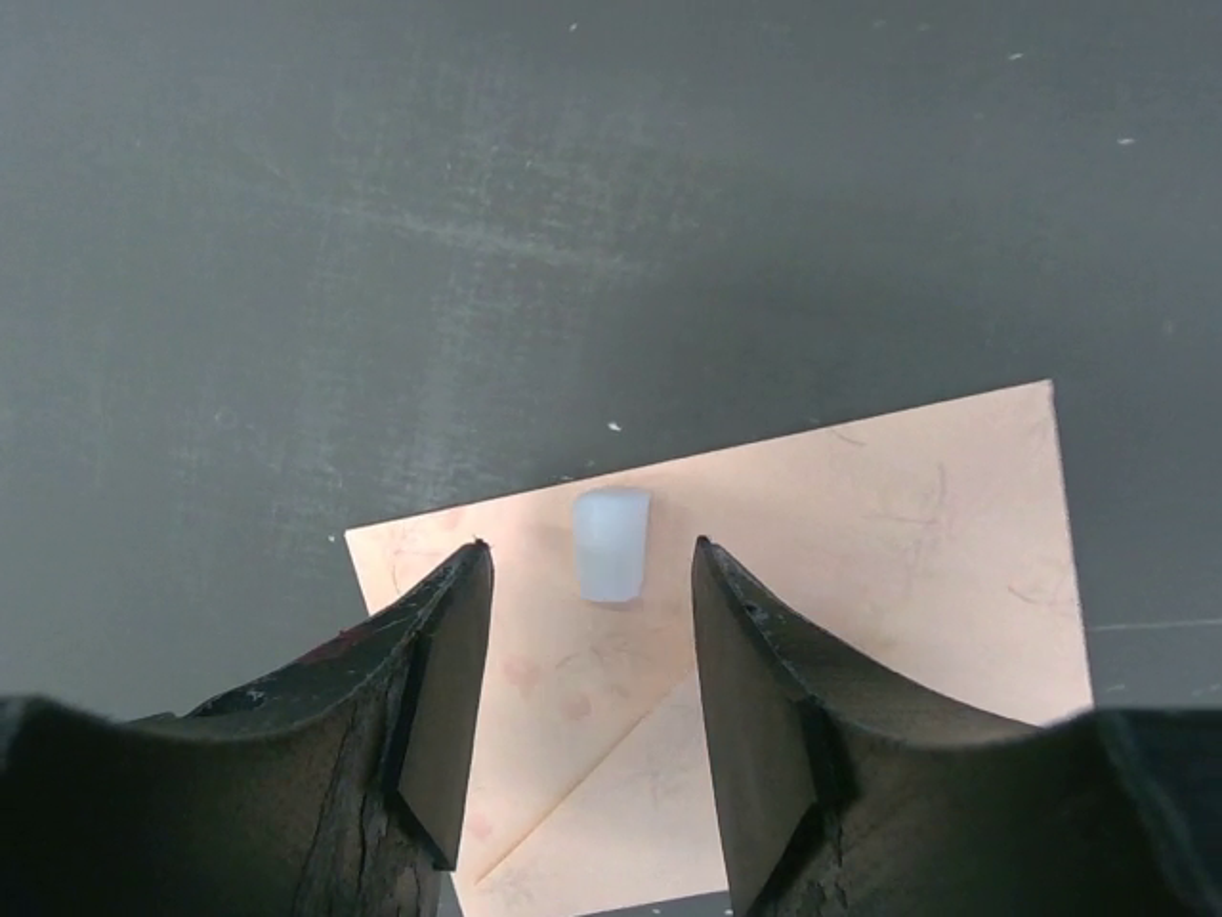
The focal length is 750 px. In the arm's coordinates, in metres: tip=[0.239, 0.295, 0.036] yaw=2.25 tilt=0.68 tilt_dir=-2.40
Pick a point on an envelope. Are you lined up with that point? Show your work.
Envelope: at (909, 530)
Going straight down, the gripper lands at: (596, 542)
Gap right in the picture ≈ 0.069 m
Gap up in the picture ≈ 0.003 m
Picture right, in the arm's axes = (cos(yaw), sin(yaw)) = (cos(2.25), sin(2.25)) = (-0.628, 0.778)
Picture up, in the arm's axes = (-sin(yaw), cos(yaw)) = (-0.778, -0.628)
Move = gap right × picture right + gap up × picture up = 0.069 × (-0.628, 0.778) + 0.003 × (-0.778, -0.628) = (-0.046, 0.052) m
Target = tip + move = (0.239, 0.295) + (-0.046, 0.052) = (0.193, 0.347) m
Distance to move = √((-0.046)² + 0.052²) = 0.069 m
Lined up (within 0.02 m)? 0.069 ≥ 0.02, so no
